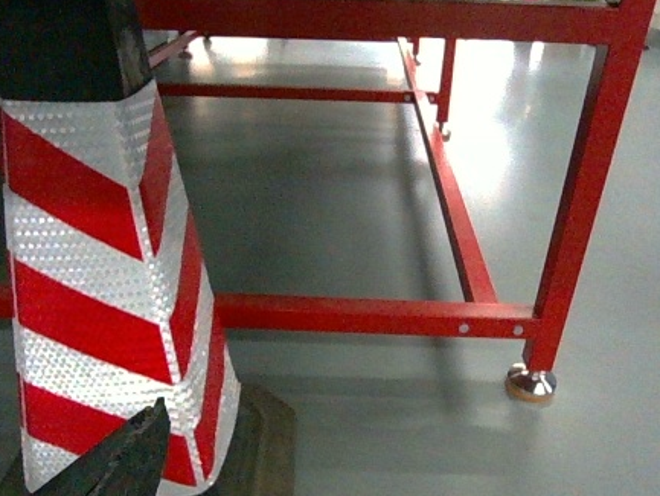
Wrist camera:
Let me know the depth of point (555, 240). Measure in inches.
33.9in
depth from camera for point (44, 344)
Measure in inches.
22.9in
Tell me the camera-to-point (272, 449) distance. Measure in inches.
32.2in
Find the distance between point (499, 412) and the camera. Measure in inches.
36.7in
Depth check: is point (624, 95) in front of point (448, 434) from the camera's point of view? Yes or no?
Yes
